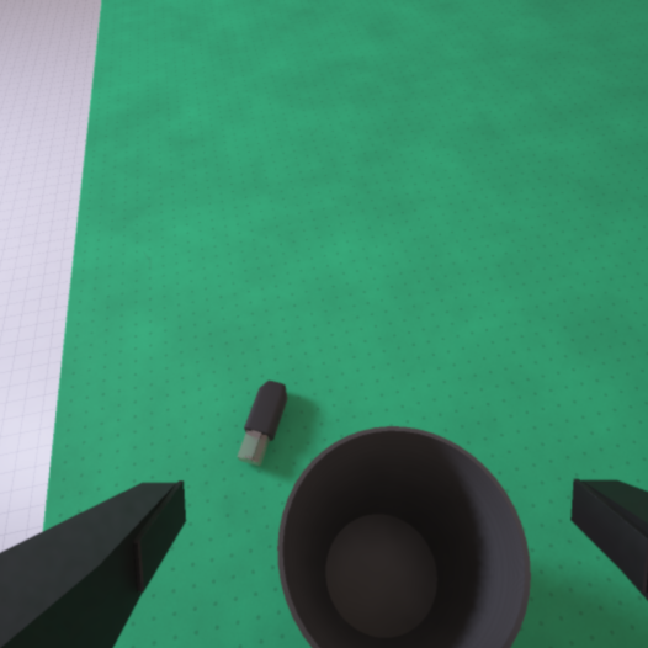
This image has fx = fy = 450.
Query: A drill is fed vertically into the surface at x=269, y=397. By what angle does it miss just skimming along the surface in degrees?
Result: 90
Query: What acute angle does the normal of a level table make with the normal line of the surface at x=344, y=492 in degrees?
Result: 83
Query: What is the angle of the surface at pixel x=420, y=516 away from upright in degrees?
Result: 7
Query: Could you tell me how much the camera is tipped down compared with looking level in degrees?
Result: 56
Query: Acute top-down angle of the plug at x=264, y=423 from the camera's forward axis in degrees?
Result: 18
